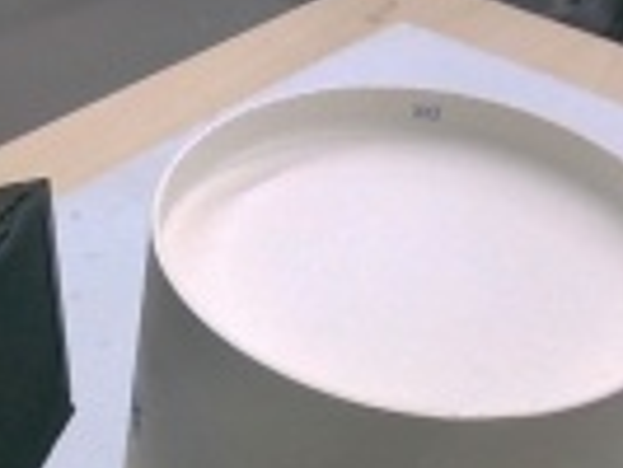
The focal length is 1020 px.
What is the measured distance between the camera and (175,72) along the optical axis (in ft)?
1.862

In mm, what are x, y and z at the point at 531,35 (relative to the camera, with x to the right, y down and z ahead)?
(136, -123, 621)

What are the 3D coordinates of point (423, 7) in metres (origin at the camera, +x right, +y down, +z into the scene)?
(0.072, -0.146, 0.650)

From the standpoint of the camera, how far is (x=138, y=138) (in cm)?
49.4

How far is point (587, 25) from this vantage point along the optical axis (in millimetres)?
1936

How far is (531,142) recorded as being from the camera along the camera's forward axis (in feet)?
0.401

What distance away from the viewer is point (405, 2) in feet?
2.145

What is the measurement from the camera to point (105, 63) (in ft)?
6.027

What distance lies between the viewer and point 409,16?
0.633 m

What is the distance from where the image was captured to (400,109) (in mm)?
122

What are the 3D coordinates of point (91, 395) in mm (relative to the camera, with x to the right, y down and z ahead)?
(-73, 54, 341)

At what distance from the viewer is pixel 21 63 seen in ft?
5.945
